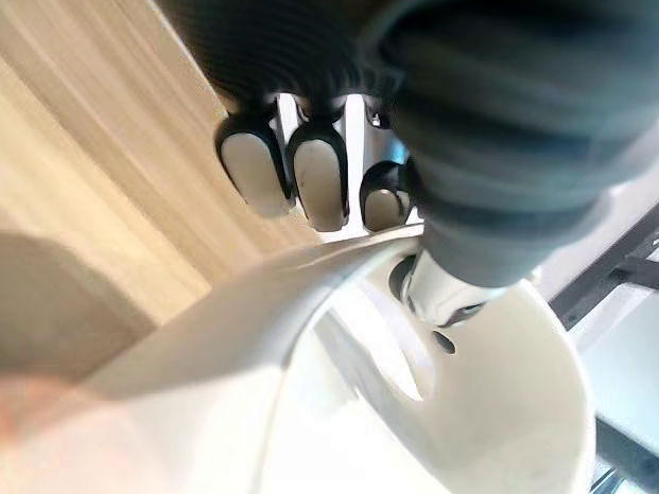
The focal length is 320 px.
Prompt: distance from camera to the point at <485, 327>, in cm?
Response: 12.8 centimeters

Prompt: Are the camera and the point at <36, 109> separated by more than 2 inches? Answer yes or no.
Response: yes

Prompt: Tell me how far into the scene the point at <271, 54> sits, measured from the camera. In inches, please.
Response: 2.5 inches

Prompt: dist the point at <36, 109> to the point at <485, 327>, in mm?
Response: 193 millimeters

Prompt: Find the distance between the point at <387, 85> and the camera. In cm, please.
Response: 6.1 centimeters

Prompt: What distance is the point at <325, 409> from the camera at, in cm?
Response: 16.5 centimeters

